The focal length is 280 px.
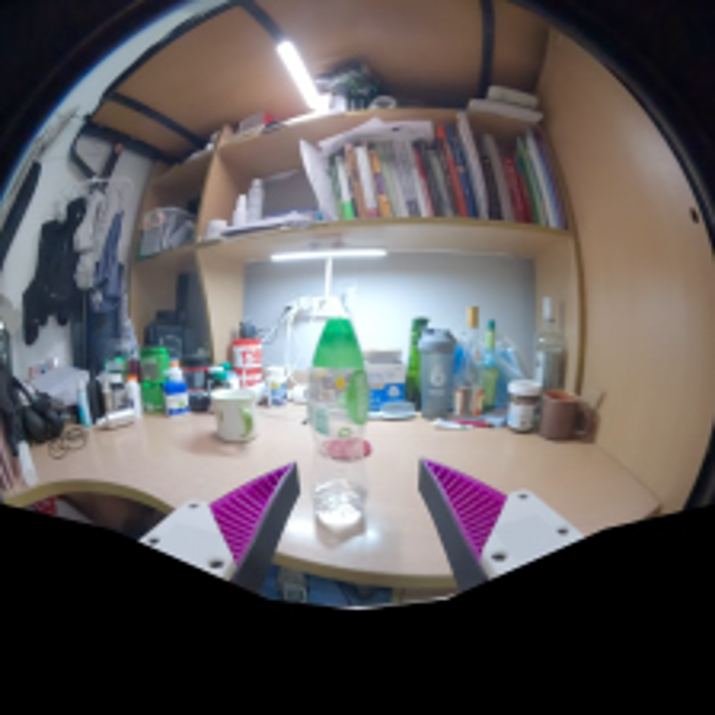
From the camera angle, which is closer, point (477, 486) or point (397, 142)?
point (477, 486)

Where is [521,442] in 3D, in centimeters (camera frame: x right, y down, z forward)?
(33.2, 17.4, 47.5)

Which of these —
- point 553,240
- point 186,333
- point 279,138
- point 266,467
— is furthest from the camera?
point 186,333

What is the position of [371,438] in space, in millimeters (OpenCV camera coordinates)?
(29, 167, 546)

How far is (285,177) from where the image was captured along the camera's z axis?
0.919 metres

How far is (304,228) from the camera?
0.586m

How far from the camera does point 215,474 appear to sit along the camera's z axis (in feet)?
1.181

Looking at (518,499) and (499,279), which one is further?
(499,279)

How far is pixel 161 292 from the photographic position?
2.908ft

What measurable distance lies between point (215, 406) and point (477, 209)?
0.693 metres

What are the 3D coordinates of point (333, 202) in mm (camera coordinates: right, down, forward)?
(-60, -385, 627)

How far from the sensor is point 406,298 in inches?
35.63

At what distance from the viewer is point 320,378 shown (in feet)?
0.829

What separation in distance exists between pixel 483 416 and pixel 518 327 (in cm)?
39.4

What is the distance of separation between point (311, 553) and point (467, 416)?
0.506m

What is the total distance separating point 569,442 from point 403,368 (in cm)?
45.7

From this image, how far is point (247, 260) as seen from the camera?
0.859m

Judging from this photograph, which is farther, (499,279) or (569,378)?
(499,279)

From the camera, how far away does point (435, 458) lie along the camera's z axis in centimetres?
44.8

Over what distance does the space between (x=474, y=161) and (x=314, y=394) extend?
2.043 ft

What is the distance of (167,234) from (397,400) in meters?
0.874

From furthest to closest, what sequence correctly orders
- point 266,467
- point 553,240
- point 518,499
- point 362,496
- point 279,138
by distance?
point 279,138
point 553,240
point 266,467
point 362,496
point 518,499

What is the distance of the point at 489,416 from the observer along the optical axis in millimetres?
615
